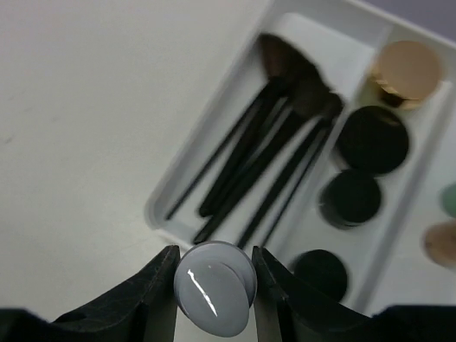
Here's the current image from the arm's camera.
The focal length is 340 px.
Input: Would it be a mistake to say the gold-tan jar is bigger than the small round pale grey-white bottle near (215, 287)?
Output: no
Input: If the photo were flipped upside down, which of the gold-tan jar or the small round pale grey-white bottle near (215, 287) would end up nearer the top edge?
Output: the small round pale grey-white bottle
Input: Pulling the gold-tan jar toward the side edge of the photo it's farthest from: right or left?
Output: left
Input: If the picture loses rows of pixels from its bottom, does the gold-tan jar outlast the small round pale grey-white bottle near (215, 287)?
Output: yes
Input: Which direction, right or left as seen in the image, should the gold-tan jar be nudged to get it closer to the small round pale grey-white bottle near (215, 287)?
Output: left
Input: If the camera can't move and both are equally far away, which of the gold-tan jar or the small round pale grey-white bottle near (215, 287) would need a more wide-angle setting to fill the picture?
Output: the gold-tan jar
